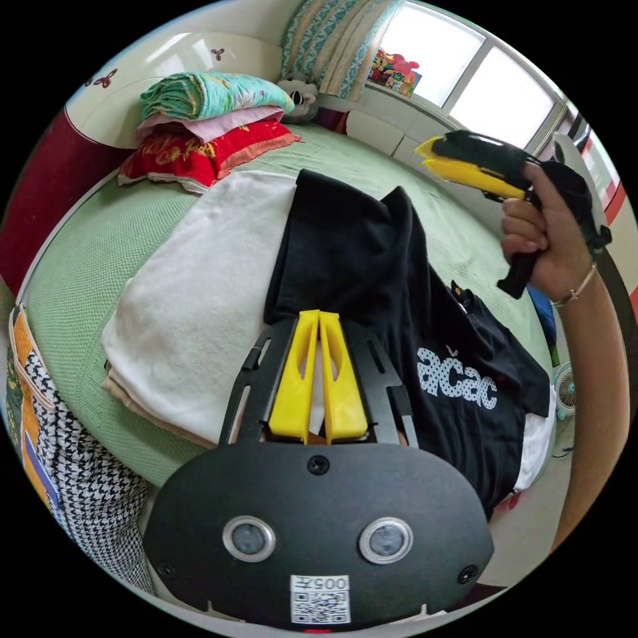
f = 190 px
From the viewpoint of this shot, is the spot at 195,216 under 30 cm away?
yes
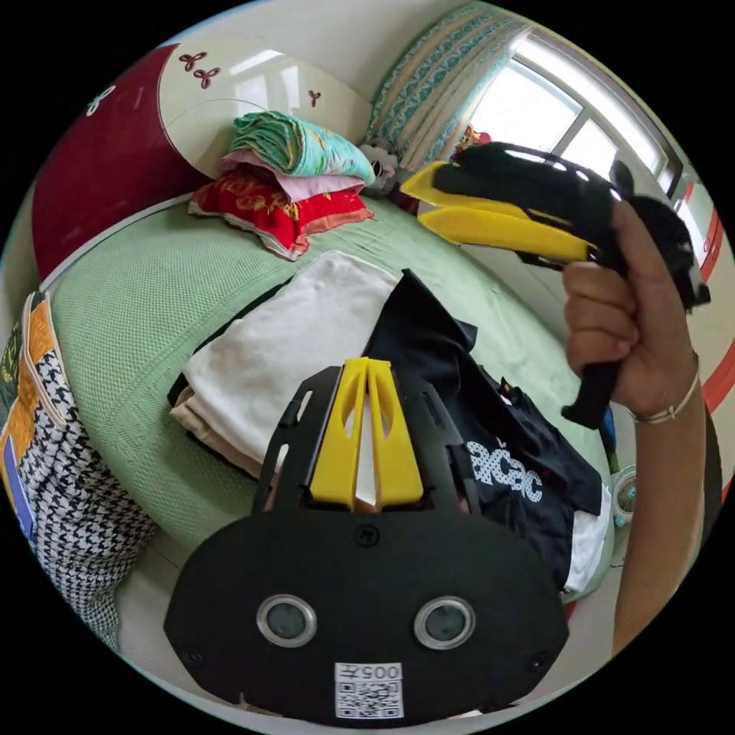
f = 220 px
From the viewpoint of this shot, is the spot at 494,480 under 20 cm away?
no
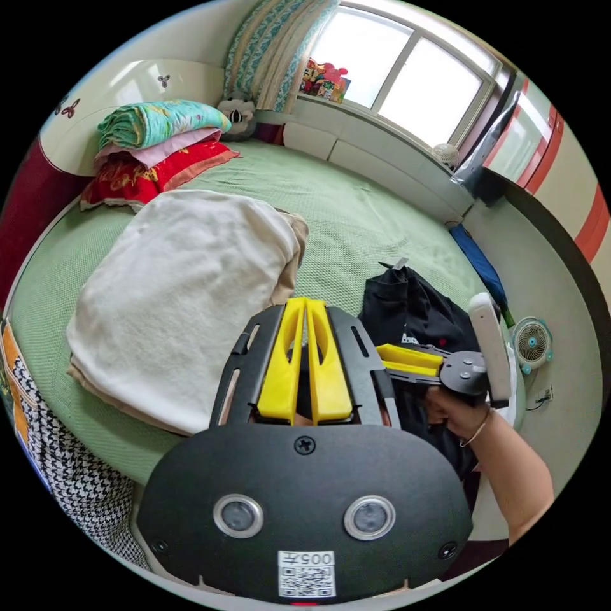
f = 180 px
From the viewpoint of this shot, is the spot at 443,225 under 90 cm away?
no
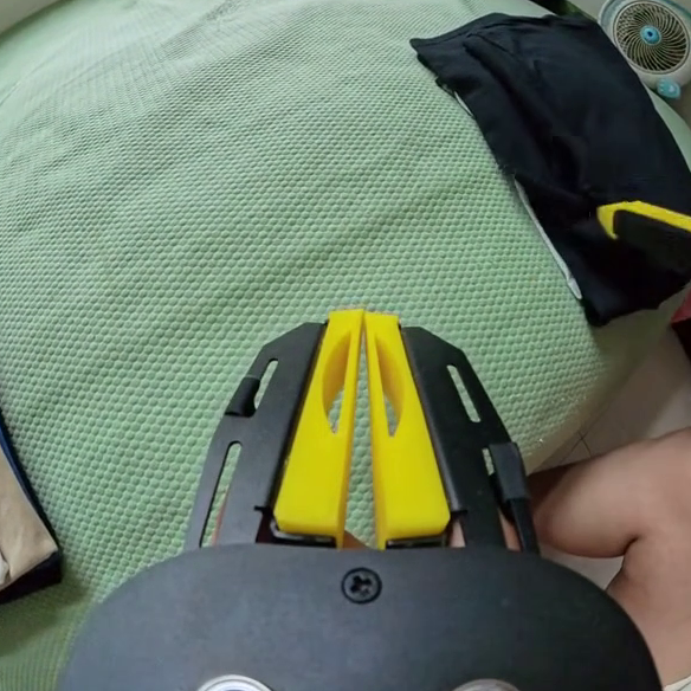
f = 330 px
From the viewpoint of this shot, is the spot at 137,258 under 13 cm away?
no
